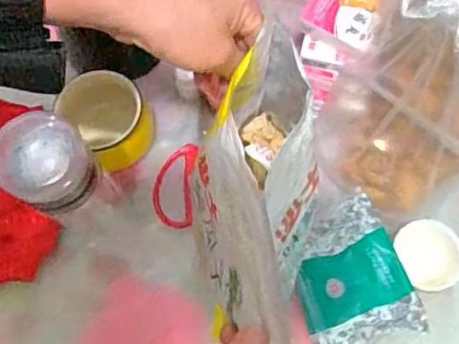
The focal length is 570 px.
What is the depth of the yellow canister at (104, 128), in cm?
62.6
